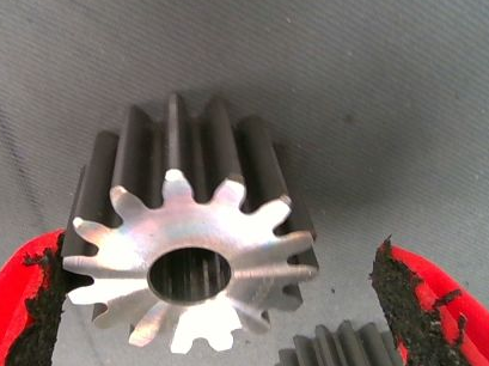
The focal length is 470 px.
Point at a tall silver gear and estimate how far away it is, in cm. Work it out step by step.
Position in the image: (189, 239)
Opposite edges: (70, 280), (284, 178)
Size in the image = √((284 - 70)² + (280 - 178)²) = 237 px
Actual size ≈ 4.5 cm
Distance = focal length × actual size / size in the image = 470 × 4.5 / 237 = 8.9 cm
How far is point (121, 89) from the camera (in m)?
0.099
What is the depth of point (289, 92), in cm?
10.2
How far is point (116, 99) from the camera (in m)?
0.101
